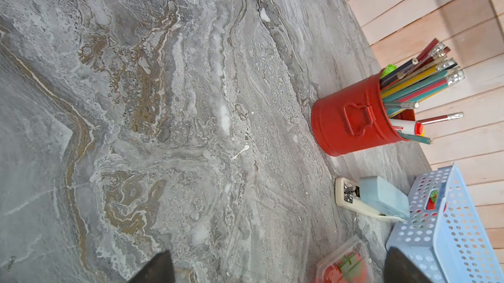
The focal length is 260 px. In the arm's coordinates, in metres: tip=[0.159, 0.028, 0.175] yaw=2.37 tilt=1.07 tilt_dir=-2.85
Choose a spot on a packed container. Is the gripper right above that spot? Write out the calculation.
Packed container: at (342, 273)
Going straight down, the gripper lands at: (138, 244)
Offset right in the picture ≈ 0.215 m
Offset up in the picture ≈ -0.033 m
Picture right, in the arm's axes = (cos(yaw), sin(yaw)) = (cos(2.37), sin(2.37)) = (-0.717, 0.697)
Picture up, in the arm's axes = (-sin(yaw), cos(yaw)) = (-0.697, -0.717)
Move = offset right × picture right + offset up × picture up = 0.215 × (-0.717, 0.697) + (-0.033) × (-0.697, -0.717) = (-0.131, 0.174) m
New position = tip + move = (0.159, 0.028) + (-0.131, 0.174) = (0.028, 0.202) m
Distance to move = √((-0.131)² + 0.174²) = 0.218 m
Lined up (within 0.02 m)? 0.218 ≥ 0.02, so no
